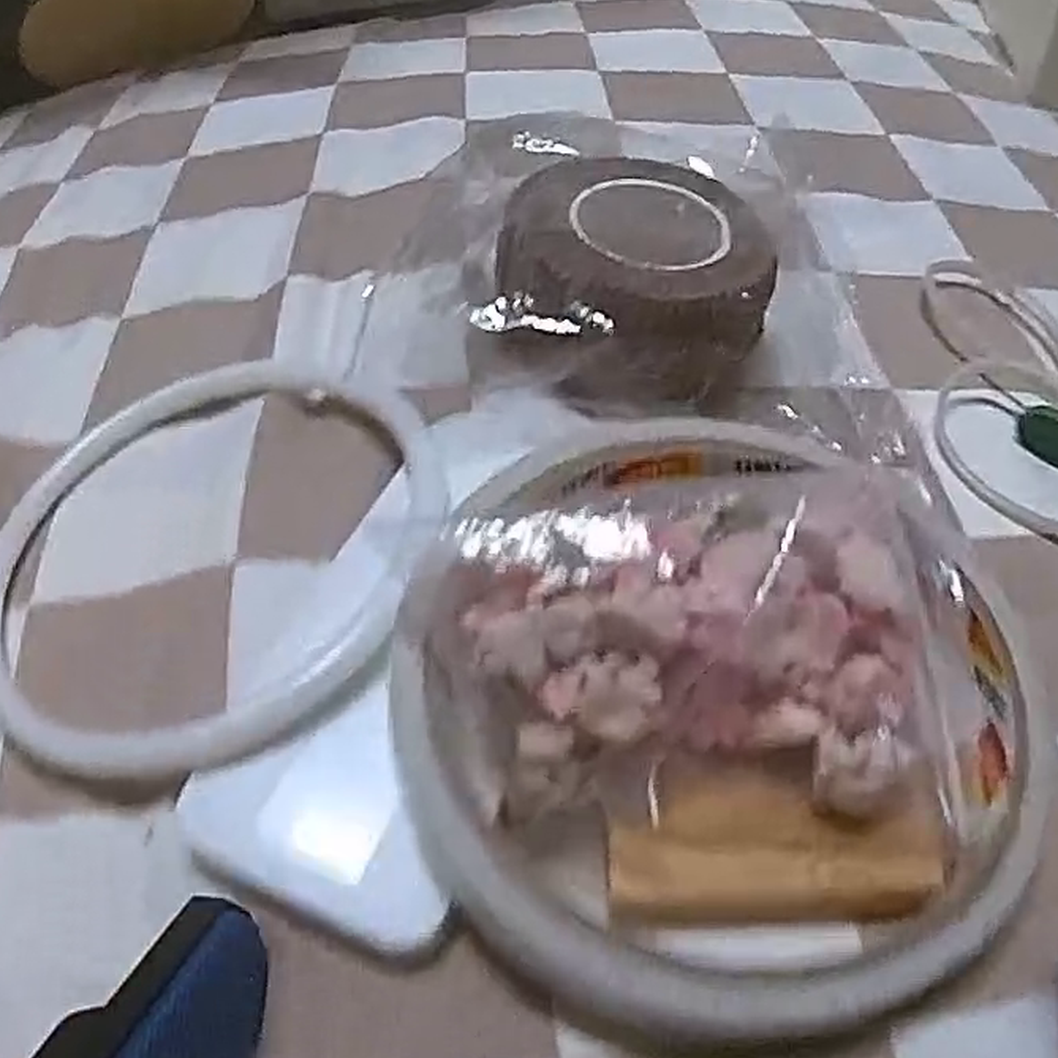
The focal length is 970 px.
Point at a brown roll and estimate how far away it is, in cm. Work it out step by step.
Pixel: (633, 269)
Opposite edges: (494, 262), (771, 295)
Size in pixels = √((771 − 494)² + (295 − 262)²) = 279 px
Actual size ≈ 4.8 cm
Depth = focal length × actual size / size in pixels = 970 × 4.8 / 279 = 16.7 cm
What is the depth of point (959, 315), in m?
0.197
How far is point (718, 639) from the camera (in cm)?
11.5
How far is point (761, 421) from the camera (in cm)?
16.9
